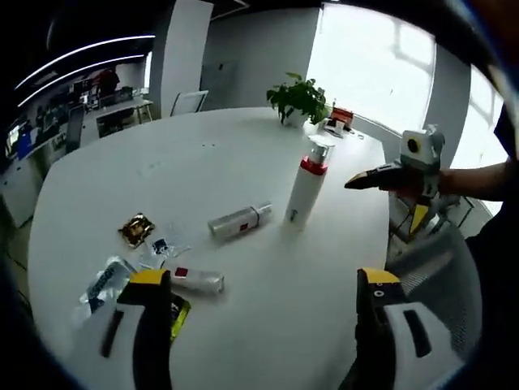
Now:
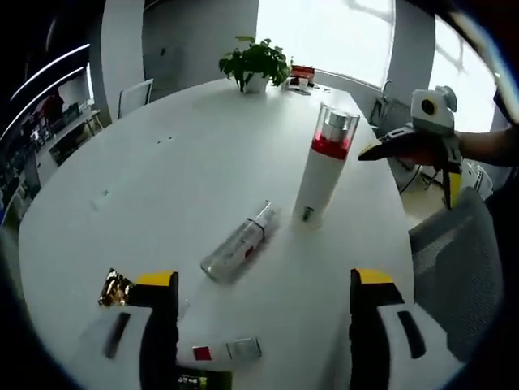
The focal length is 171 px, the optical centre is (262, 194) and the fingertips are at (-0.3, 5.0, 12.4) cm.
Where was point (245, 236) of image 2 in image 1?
[245, 216]
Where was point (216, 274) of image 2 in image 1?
[217, 233]
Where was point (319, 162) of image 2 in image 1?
[304, 176]
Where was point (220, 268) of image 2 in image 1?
[221, 227]
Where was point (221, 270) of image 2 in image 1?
[222, 232]
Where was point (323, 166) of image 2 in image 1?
[307, 180]
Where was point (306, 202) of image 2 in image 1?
[293, 206]
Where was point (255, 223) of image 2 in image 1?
[255, 211]
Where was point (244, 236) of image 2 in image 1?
[244, 216]
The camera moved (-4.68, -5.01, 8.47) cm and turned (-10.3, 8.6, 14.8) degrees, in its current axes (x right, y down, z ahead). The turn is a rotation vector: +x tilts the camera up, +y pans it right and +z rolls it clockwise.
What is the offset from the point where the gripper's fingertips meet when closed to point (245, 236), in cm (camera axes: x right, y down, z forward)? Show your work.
In image 1: (245, 216)
Lens distortion: small
Without the rotation = (245, 216) rotated by (10.3, -8.6, -14.8) degrees = (221, 193)
Disparity in y = 193 − 236 = -43 px
Pixels from centre = 193 − 194 = -1 px
Depth = (focal length × move down − pixels from centre × move ahead) ÷ disparity = (171 × (-5.01) − (-1) × 8.47) ÷ (-43) = (-856.71 − (-8.47)) ÷ (-43) = -848.24 ÷ (-43) = 19.7 cm
Right of the camera ≈ -2.0 cm
Down from the camera ≈ 5.0 cm
Offset = (right, down, depth) − fingertips = (-2.0, 5.0, 19.7) − (-0.3, 5.0, 12.4) = (-1.7, 0.0, 7.3) cm
Is that point where the fingertips would close? no
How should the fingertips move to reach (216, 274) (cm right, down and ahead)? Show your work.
In image 1: (217, 233)
Lens distortion: too large to triangulate
Estimated depth ≈ 15.9 cm
Right of the camera ≈ -4.7 cm
Down from the camera ≈ 8.3 cm
Offset = (right, down, depth) − fingertips = (-4.7, 8.3, 15.9) − (-0.3, 5.0, 12.4) = (-4.4, 3.3, 3.5) cm
Is that point where the fingertips would close? no
